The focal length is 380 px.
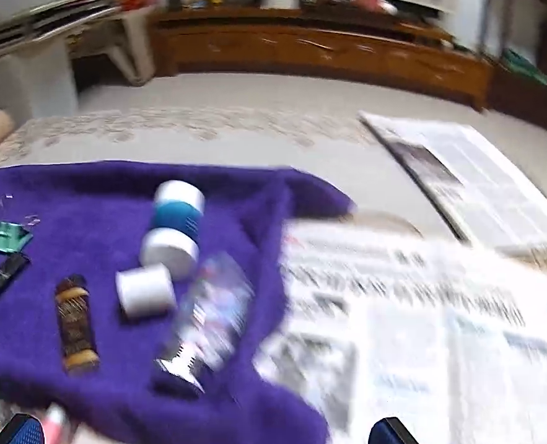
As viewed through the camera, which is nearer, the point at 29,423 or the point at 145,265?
the point at 29,423

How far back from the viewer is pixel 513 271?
28.7cm

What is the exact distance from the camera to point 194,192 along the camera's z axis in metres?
0.289

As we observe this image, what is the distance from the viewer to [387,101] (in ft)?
5.843

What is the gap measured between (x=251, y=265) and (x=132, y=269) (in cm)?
8.8

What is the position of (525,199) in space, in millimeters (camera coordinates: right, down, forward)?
(302, -46, 385)

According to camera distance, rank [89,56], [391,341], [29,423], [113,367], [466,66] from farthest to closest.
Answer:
1. [89,56]
2. [466,66]
3. [391,341]
4. [113,367]
5. [29,423]

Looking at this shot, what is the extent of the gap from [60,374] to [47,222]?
198 mm

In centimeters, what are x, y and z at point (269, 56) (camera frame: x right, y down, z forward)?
(0.9, -89.1, 191.6)

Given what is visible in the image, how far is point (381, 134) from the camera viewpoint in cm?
45.1

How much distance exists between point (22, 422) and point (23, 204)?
324 millimetres

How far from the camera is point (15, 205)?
1.080 feet

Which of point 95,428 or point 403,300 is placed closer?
point 95,428

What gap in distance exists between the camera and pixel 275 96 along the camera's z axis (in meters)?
1.733

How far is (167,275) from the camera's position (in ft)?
0.734

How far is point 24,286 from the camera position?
0.247 metres

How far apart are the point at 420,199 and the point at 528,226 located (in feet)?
0.422

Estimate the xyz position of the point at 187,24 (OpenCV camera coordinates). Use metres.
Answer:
(-0.410, -1.115, 1.876)

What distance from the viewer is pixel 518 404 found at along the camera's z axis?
0.634 ft

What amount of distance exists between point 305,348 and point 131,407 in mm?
112

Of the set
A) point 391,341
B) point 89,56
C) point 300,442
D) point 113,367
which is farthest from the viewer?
point 89,56

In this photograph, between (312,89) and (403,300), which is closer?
(403,300)

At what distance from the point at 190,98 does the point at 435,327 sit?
67.29 inches
